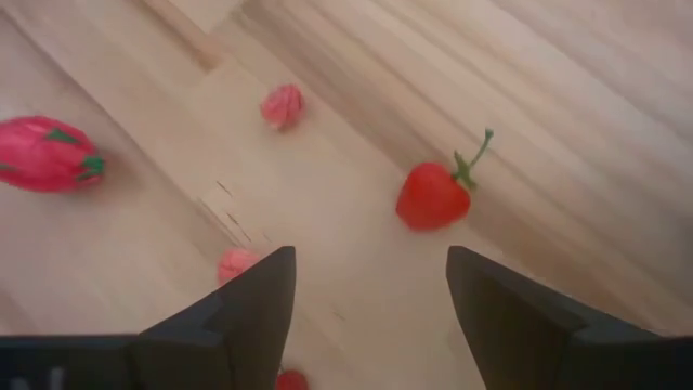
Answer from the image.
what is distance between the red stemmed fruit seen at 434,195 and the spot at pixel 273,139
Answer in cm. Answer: approx. 11.6 cm
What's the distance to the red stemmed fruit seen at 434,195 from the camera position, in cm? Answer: approx. 20.2 cm
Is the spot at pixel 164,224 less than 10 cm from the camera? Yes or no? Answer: no
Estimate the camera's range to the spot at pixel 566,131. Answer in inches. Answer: approx. 9.4 in
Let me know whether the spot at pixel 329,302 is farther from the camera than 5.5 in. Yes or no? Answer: yes
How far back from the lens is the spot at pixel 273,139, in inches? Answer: approx. 9.6 in
